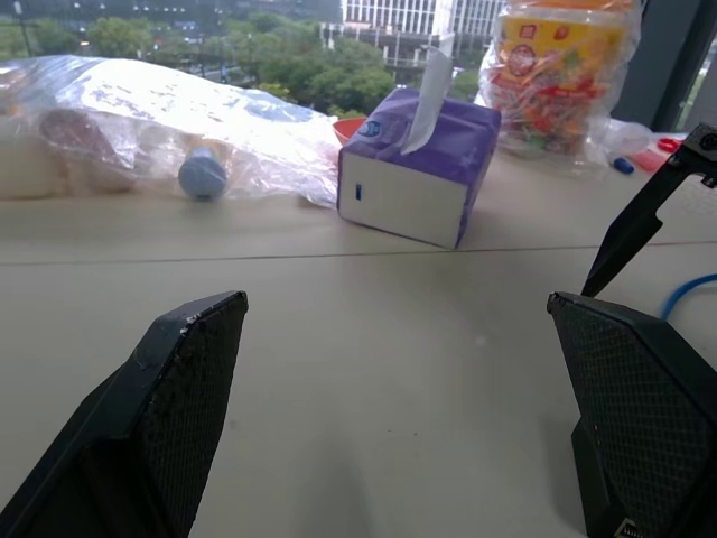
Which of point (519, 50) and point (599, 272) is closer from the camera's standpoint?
point (599, 272)

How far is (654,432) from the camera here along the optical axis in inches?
2.60

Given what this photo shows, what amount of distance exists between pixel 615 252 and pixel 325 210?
0.621 ft

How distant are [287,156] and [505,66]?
0.272 meters

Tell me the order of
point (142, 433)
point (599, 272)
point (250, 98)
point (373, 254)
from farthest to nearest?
point (250, 98) > point (373, 254) > point (599, 272) > point (142, 433)

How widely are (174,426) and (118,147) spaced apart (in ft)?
0.952

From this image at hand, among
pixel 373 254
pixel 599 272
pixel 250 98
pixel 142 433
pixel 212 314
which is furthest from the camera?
pixel 250 98

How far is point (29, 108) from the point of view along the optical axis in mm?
293

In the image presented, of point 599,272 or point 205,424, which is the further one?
point 599,272

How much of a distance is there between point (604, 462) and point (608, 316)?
0.026 m

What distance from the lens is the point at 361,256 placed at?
274 mm

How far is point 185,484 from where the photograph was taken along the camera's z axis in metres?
0.068

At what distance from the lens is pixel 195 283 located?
0.767ft

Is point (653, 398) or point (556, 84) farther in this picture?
point (556, 84)

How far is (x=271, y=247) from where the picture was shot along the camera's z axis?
0.274m

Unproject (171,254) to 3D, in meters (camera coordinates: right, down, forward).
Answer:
(-0.109, -0.010, 0.257)

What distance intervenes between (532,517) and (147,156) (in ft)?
1.007

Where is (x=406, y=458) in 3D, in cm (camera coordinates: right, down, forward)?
(1.6, 6.5, 15.2)

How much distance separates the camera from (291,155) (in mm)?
323

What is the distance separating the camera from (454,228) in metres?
0.280

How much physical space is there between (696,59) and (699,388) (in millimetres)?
940

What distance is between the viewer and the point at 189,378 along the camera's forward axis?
0.232ft

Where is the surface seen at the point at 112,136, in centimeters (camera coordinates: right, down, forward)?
(-16.7, -9.2, 29.6)
